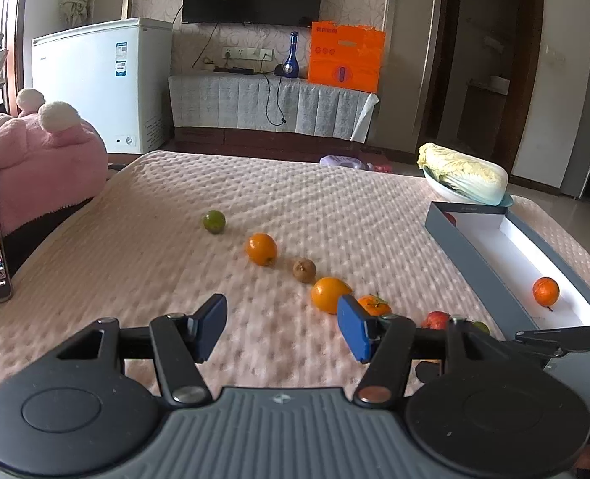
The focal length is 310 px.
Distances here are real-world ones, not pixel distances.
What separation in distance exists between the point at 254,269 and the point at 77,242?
21.8 centimetres

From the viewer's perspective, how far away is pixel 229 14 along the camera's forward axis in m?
1.633

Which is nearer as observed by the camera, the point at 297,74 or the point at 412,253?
the point at 412,253

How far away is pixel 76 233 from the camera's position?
0.321m

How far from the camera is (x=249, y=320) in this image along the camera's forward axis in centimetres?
26.2

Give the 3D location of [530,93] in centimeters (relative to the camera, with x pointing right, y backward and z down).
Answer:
(200.6, -186.4, -119.6)

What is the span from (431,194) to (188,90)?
1.591 metres

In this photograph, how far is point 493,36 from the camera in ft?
8.145

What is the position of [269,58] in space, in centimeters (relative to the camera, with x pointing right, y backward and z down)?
(-16.2, -187.4, -122.5)

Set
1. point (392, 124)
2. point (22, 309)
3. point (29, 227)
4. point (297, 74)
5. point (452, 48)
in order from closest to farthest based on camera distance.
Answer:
point (22, 309) < point (29, 227) < point (297, 74) < point (392, 124) < point (452, 48)

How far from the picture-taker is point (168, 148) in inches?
75.82

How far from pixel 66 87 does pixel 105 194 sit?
63.29 inches

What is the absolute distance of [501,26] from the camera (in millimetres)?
2389

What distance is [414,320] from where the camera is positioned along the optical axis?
0.284 m

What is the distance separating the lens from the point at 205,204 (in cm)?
42.0

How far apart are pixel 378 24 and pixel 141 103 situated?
162.5 cm

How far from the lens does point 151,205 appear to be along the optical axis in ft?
1.308

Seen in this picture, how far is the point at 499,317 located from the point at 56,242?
1.686 ft

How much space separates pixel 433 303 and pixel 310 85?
1.604m

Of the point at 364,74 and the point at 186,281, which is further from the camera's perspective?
the point at 364,74

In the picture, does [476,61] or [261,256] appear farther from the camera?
[476,61]

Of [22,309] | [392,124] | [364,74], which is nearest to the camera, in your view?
[22,309]

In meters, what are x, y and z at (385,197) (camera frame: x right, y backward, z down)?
(0.155, -0.515, -0.071)
